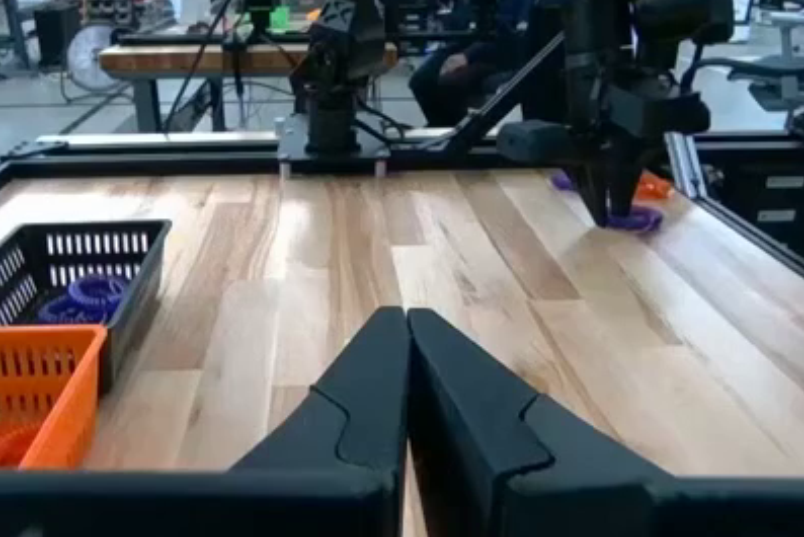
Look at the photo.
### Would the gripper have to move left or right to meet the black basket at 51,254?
Relative to the gripper, the black basket at 51,254 is on the left.

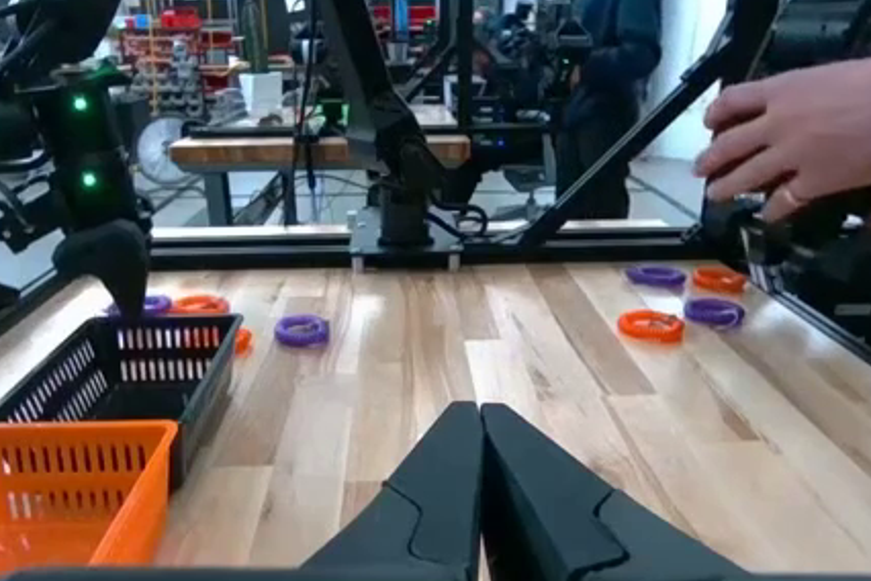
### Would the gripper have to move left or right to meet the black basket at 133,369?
Relative to the gripper, the black basket at 133,369 is on the left.

